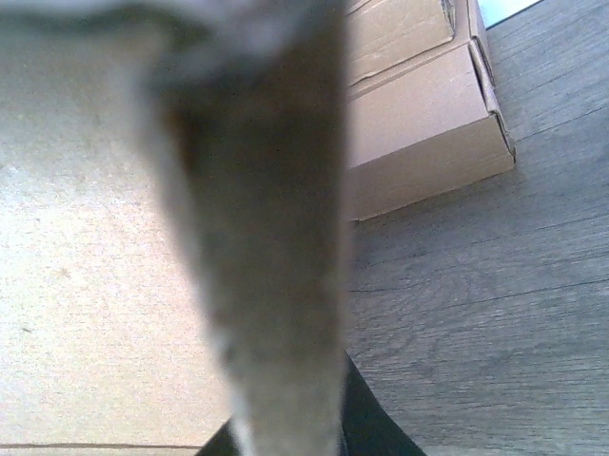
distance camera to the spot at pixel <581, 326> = 18.0cm
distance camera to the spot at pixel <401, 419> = 20.3cm
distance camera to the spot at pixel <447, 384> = 20.0cm
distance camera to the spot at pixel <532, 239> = 21.9cm
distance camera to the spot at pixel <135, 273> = 9.9cm
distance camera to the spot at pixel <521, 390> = 17.9cm
